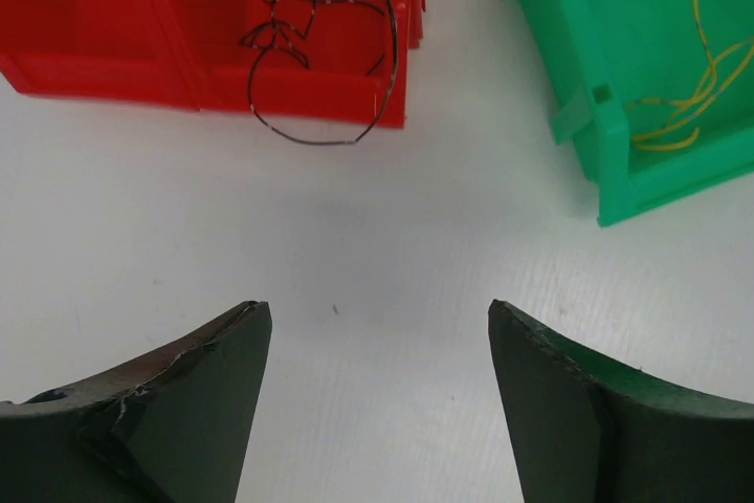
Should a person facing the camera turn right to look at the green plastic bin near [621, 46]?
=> no
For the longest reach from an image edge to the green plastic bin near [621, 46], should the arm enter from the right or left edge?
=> left
